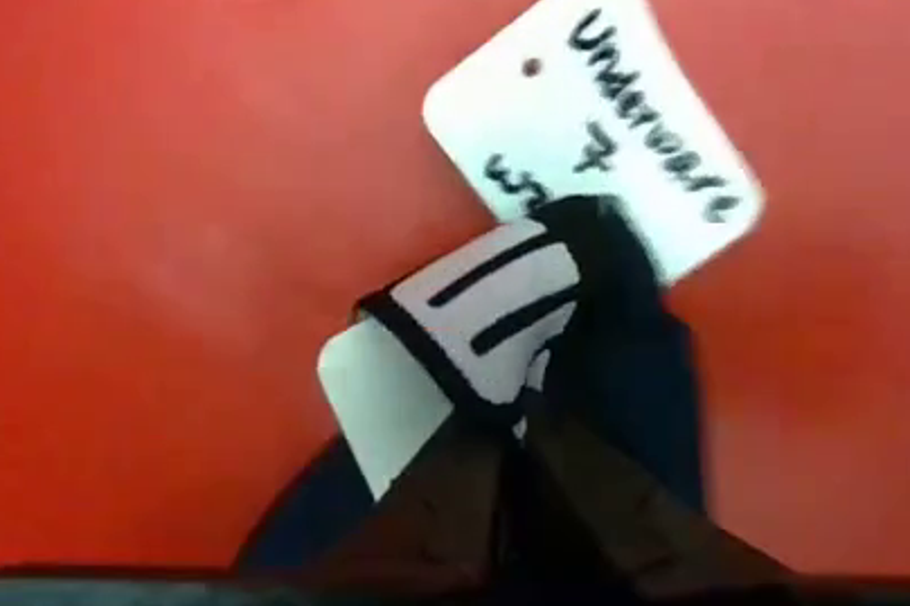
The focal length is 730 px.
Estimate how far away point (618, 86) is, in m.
0.10
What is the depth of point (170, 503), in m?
0.14
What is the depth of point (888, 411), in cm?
11.6
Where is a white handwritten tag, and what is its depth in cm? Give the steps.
Pixel: (602, 113)
Endpoints: (513, 23), (682, 276)
Size in the image = sqrt((682 - 513)^2 + (276 - 23)^2) = 304 px
True size ≈ 4.5 cm
Distance = focal length * true size / size in the image = 730 * 4.5 / 304 = 10.8 cm
